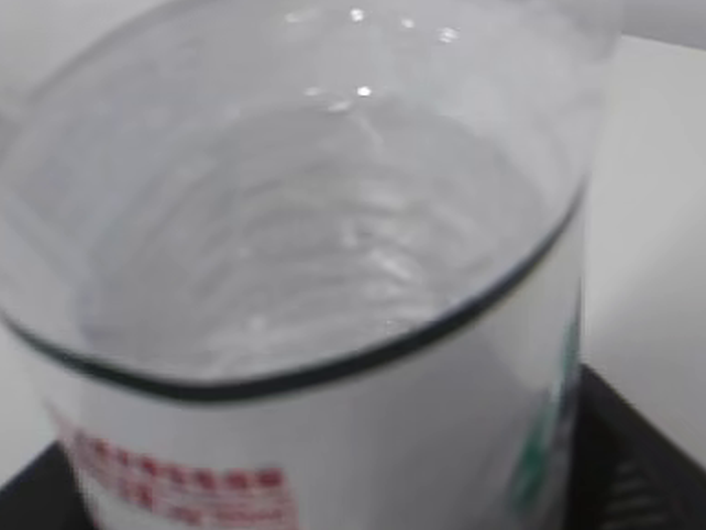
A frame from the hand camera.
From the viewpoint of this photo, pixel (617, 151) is 0.282 meters away.
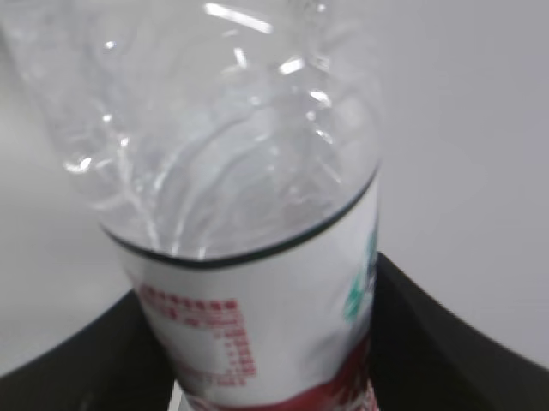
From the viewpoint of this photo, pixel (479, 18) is 0.327 meters away.
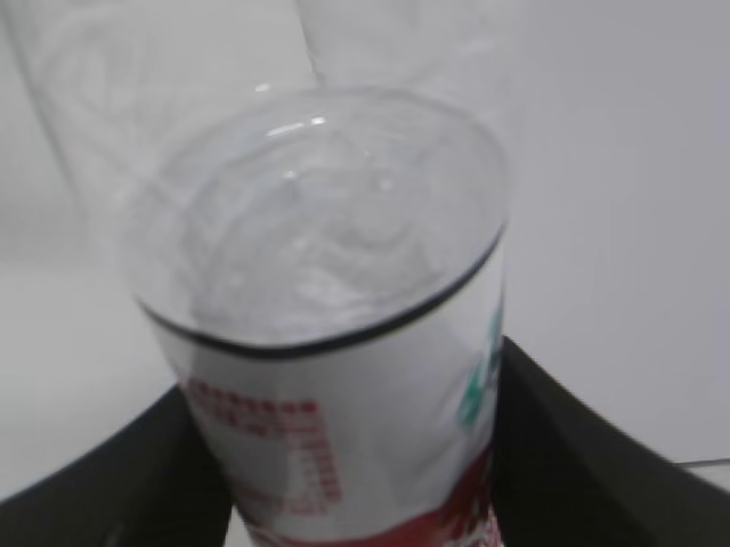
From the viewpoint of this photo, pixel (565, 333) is 0.332 meters away.
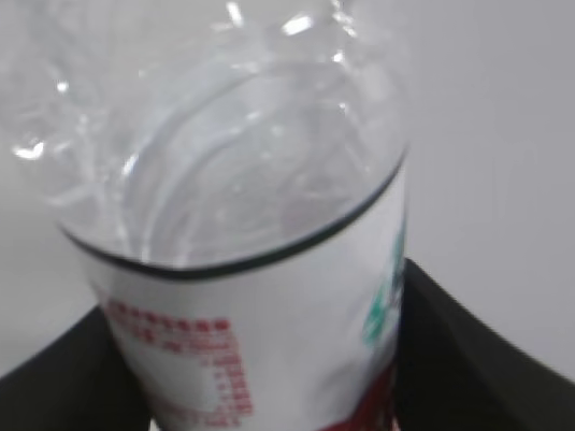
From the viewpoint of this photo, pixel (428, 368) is 0.088 meters away.
